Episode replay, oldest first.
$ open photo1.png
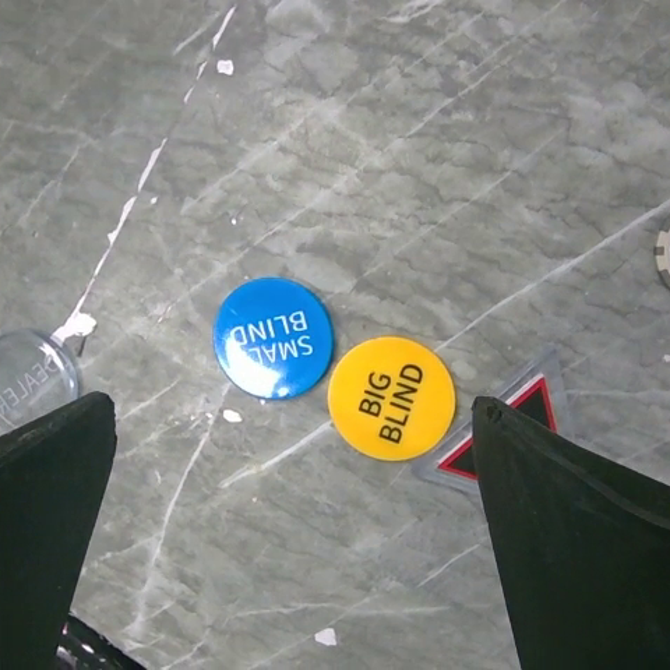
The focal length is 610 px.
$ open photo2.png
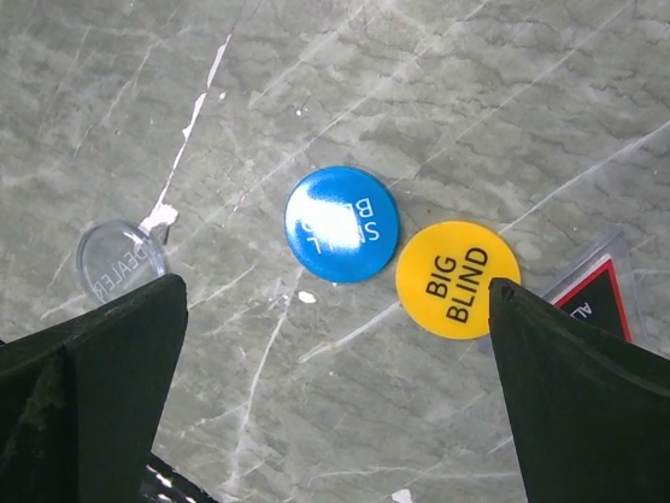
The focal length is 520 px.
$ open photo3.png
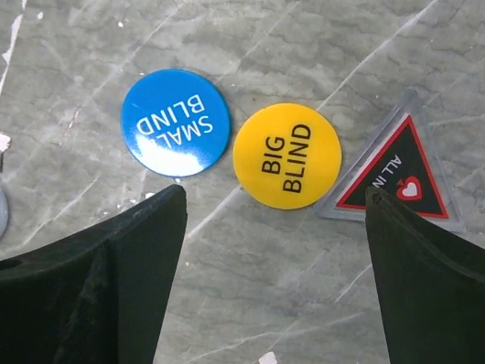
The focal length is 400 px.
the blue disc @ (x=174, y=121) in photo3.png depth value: 18 cm
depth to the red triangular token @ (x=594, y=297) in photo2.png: 19 cm
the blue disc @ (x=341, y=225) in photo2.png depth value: 22 cm
